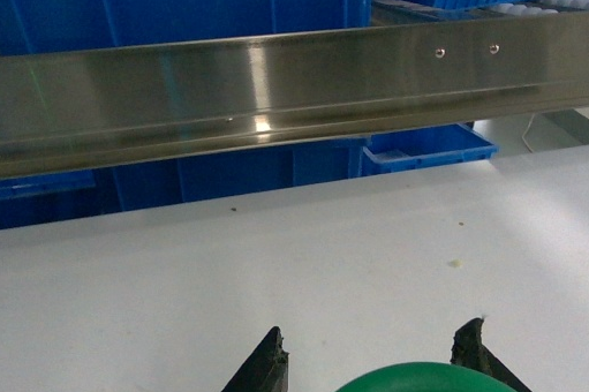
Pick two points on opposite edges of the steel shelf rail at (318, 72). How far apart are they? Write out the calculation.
Real size ≈ 9.6 cm
Opposite edges: (315, 33), (324, 137)
Size in the image = sqrt((324 - 315)^2 + (137 - 33)^2) = 104 px
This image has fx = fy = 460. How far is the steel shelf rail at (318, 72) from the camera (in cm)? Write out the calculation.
Depth = focal length * real size / size in the image = 460 * 9.6 / 104 = 42.5 cm
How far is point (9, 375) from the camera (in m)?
0.345
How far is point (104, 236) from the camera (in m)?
0.464
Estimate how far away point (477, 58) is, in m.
0.442
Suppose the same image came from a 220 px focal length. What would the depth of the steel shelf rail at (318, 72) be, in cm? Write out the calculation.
Depth = focal length * real size / size in the image = 220 * 9.6 / 104 = 20.3 cm
